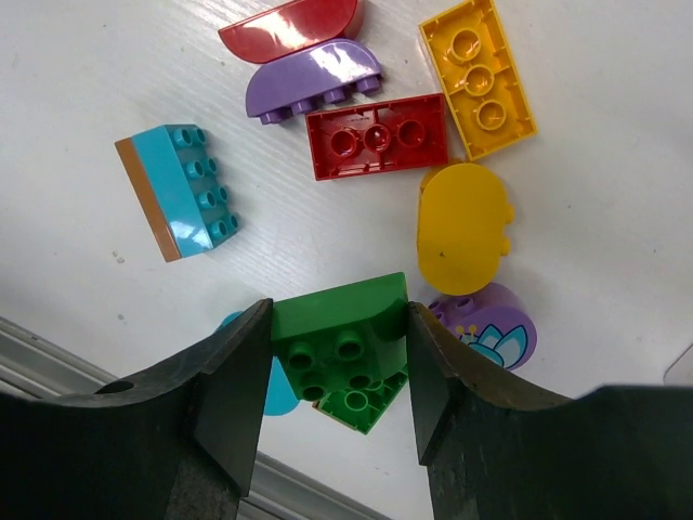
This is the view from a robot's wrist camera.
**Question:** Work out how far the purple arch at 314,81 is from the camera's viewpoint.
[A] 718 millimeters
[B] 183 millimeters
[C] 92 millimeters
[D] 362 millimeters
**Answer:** B

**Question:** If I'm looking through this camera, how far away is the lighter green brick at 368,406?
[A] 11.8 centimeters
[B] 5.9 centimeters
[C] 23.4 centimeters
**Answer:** C

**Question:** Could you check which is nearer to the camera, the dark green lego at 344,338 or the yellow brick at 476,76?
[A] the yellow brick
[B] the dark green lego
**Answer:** B

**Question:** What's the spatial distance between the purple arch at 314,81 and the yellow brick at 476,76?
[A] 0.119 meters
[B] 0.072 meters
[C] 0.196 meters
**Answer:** B

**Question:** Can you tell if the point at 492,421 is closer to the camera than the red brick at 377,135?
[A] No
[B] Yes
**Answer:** B

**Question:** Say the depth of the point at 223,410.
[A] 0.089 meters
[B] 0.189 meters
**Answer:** A

